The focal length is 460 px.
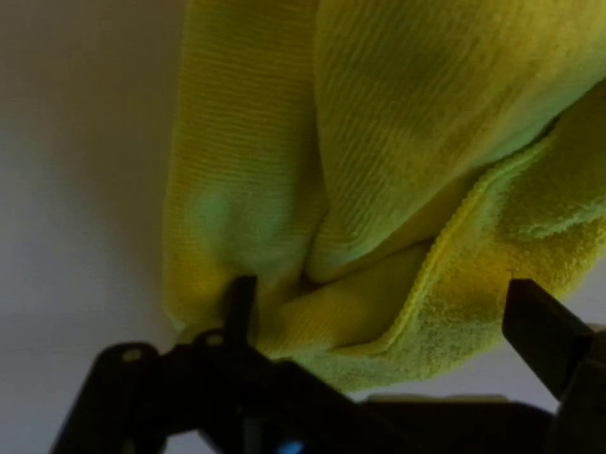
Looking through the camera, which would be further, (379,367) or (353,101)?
(379,367)

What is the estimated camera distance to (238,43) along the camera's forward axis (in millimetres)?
115

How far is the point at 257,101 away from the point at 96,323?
0.139 meters

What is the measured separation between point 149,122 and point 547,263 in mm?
140

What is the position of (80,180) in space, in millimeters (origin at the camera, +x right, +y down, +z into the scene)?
(-77, -16, 159)

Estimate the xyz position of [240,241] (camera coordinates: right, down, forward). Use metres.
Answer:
(-0.019, 0.004, 0.143)

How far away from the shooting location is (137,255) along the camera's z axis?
18.1 cm

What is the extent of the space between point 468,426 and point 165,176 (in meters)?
0.120

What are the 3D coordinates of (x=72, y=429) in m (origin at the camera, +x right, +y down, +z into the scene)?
(-0.042, 0.037, 0.084)

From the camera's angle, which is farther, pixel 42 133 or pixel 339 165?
pixel 42 133

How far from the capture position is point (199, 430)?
117 mm

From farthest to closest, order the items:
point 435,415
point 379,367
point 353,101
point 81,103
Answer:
point 379,367 → point 81,103 → point 353,101 → point 435,415

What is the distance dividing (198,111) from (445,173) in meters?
0.067

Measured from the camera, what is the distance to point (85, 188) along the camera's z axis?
6.32 inches

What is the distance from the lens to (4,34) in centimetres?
12.9

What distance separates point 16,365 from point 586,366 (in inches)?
9.24

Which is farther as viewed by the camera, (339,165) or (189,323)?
(189,323)

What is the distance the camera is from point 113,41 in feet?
0.430

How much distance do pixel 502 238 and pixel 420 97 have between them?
0.235 ft

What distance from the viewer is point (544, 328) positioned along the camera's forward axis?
136mm

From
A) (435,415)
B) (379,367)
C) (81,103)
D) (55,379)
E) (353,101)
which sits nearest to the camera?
(435,415)

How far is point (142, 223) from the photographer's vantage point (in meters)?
0.171

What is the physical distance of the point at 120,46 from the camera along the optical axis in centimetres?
13.2
